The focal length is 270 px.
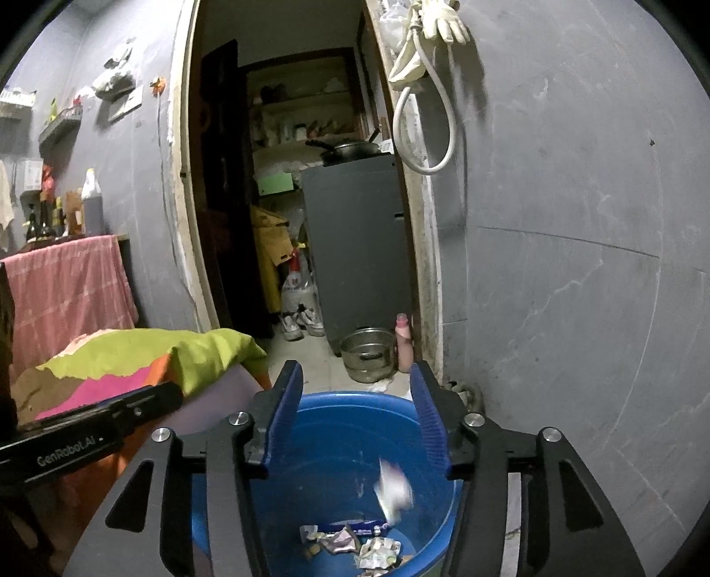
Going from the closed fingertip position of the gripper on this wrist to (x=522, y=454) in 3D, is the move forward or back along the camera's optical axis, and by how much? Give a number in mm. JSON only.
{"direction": "back", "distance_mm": 66}

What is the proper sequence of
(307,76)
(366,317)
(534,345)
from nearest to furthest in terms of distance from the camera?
(534,345)
(366,317)
(307,76)

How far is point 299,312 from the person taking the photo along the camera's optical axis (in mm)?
1578

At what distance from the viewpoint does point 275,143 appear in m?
1.723

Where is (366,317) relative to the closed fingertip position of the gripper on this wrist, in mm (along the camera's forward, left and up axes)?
(1043, -62, -58)

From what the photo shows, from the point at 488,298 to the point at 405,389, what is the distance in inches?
18.17

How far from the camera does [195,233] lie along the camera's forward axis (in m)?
0.727

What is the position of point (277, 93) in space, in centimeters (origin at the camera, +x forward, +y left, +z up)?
(162.3, 57.8, 155.4)

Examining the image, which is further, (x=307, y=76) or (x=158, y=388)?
(x=307, y=76)

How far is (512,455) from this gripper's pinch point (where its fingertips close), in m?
0.083

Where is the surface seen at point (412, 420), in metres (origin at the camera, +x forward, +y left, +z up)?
(0.276, -0.067, -0.139)

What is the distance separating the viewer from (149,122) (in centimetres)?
56.3

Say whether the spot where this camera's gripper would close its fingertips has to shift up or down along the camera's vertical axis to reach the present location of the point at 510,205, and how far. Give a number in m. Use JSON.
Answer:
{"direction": "up", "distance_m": 0.227}

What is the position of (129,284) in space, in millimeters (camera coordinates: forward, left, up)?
(690, 745, 38)

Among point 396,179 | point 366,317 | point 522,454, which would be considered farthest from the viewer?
point 366,317

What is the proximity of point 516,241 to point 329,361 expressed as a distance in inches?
36.73

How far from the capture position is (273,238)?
1.616 metres

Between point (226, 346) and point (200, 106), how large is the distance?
0.949 metres

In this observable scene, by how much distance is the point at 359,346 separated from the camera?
1059 millimetres

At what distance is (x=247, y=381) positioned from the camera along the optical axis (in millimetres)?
326

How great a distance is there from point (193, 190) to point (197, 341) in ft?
2.181

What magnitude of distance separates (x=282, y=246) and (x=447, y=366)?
1.211 metres

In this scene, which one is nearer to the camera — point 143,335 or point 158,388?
point 158,388

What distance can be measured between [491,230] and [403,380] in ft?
2.082

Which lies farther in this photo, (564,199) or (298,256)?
(298,256)

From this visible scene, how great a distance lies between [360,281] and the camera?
3.709ft

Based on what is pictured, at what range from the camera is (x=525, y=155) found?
389 millimetres
